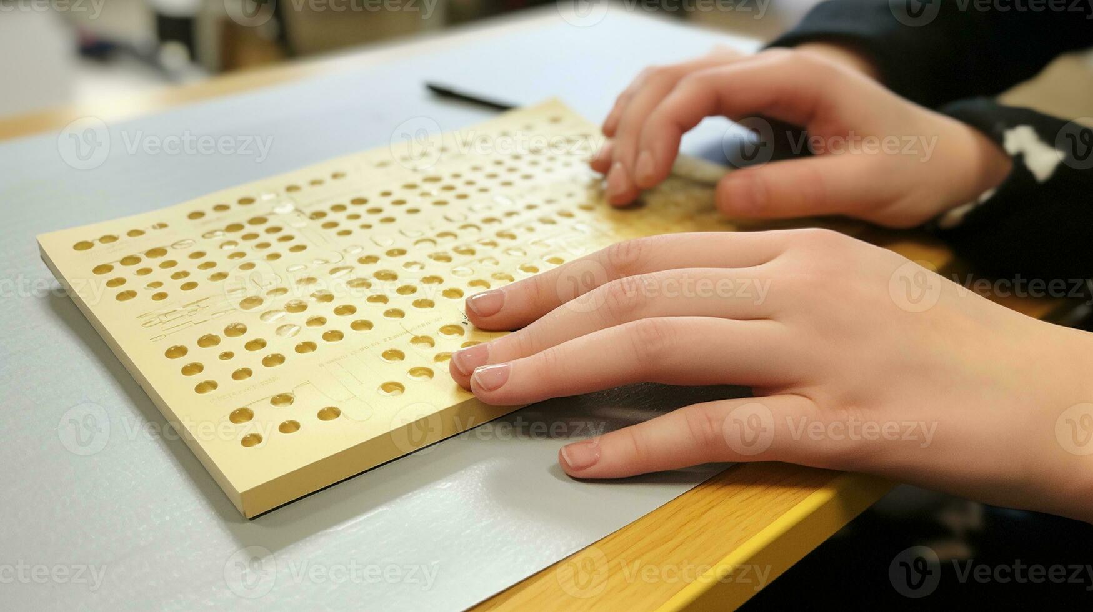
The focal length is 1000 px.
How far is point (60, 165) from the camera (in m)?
0.505
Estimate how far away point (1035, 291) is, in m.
0.440
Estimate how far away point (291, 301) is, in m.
0.381
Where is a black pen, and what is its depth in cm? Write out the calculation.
Position in the image: (468, 97)
Endpoints: (425, 85), (514, 107)
Size in pixels = √((514 - 425)² + (107 - 85)²) = 92 px
Actual size ≈ 5.5 cm
Depth = focal length · actual size / size in pixels = 1000 · 5.5 / 92 = 59.8 cm
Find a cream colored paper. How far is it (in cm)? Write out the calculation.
Position in the image: (344, 293)
Endpoints: (131, 370), (710, 167)
Size in pixels = √((710 - 131)² + (370 - 167)²) = 614 px
Actual size ≈ 24.1 cm
Depth = focal length · actual size / size in pixels = 1000 · 24.1 / 614 = 39.3 cm
